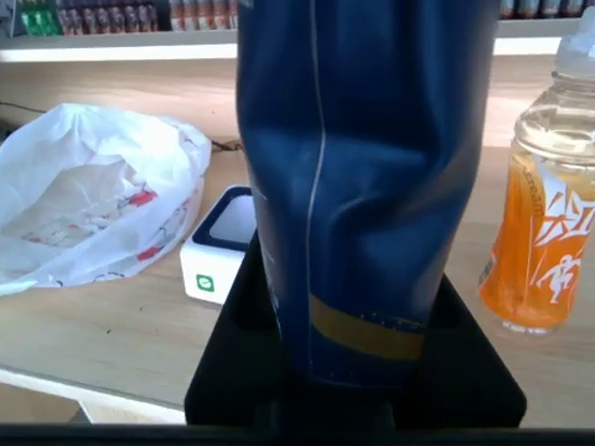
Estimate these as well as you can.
<question>please estimate depth for the white scanner at pixel (222, 242)
In mm, please.</question>
<answer>370</answer>
<question>what's the real distance the orange drink bottle at pixel (558, 197) to the white scanner at pixel (222, 242)
In mm, please.</question>
<answer>261</answer>
<question>Tell me how far into the scene the pouch at pixel (366, 161) sits, measured from the camera. In mm, please.</question>
<answer>49</answer>
<question>Which one is closer up, the surface at (501, 144) or the orange drink bottle at pixel (558, 197)?</question>
<answer>orange drink bottle at pixel (558, 197)</answer>
<question>The white shopping bag at pixel (55, 212) is less than 200 mm from camera, true?</question>
<answer>no</answer>
<question>I wonder if the surface at (160, 170) is further away from the camera than the surface at (397, 352).</question>
<answer>yes</answer>
<question>Estimate the distance between the camera and the surface at (279, 139). In mm, please.</question>
<answer>51</answer>
